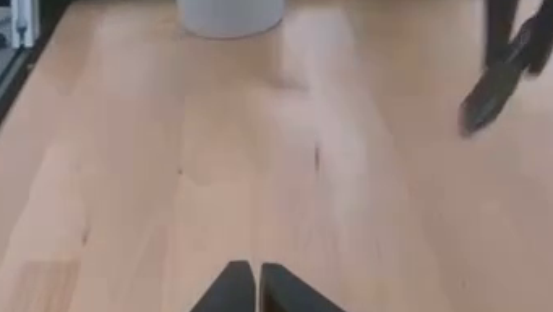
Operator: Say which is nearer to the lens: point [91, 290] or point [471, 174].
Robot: point [91, 290]
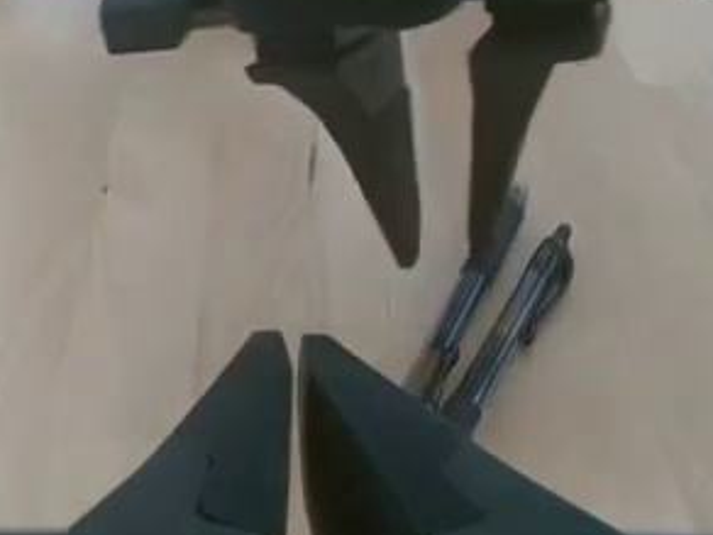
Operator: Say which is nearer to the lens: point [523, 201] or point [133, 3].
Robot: point [133, 3]
